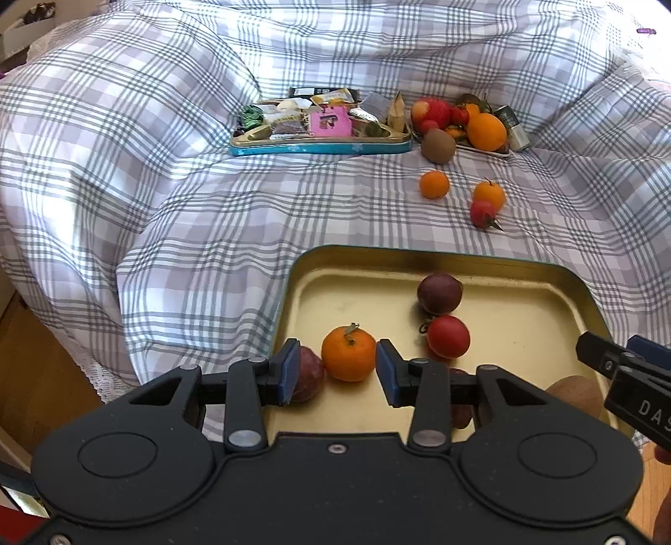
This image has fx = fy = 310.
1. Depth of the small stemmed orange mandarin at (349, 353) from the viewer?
approx. 21.6cm
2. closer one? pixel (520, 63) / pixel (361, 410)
pixel (361, 410)
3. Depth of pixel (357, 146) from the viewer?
approx. 45.3cm
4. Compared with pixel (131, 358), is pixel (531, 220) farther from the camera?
yes
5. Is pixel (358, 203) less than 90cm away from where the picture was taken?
yes
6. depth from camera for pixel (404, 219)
approx. 36.8cm
